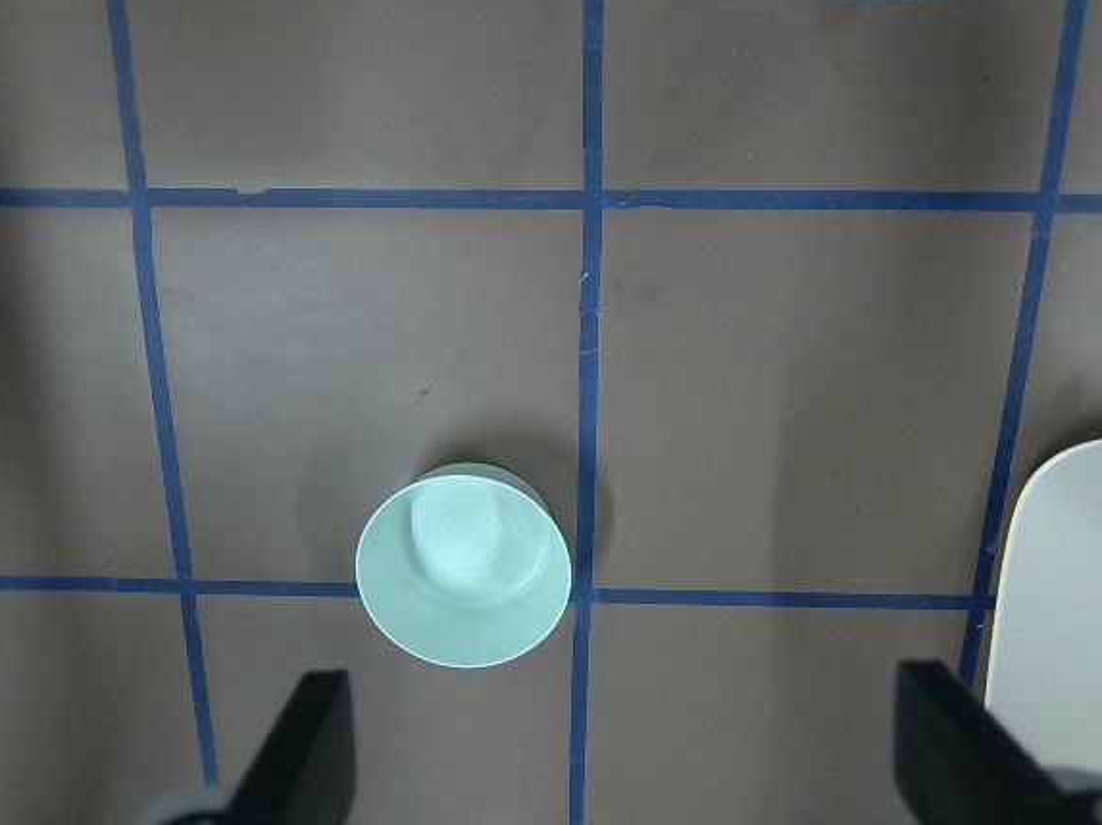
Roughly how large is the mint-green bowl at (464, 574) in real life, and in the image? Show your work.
Actual size ≈ 11.3 cm
Opposite edges: (375, 621), (550, 520)
Size in the image = √((550 - 375)² + (621 - 520)²) = 202 px
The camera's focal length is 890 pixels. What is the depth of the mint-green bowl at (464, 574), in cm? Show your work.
Depth = focal length · actual size / size in the image = 890 · 11.3 / 202 = 49.8 cm
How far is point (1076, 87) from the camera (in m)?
0.444
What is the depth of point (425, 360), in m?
0.500
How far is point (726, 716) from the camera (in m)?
0.562
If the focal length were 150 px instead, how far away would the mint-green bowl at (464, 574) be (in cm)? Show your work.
Depth = focal length · actual size / size in the image = 150 · 11.3 / 202 = 8.4 cm
